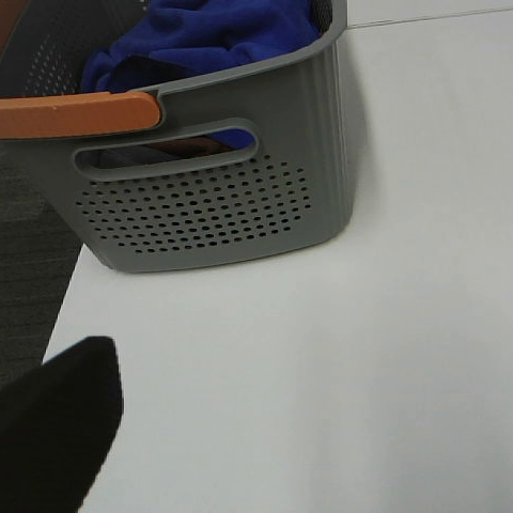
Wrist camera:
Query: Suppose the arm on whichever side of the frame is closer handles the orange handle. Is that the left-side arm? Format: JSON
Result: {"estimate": "yes"}
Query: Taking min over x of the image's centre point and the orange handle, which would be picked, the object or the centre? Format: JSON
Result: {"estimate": "the object"}
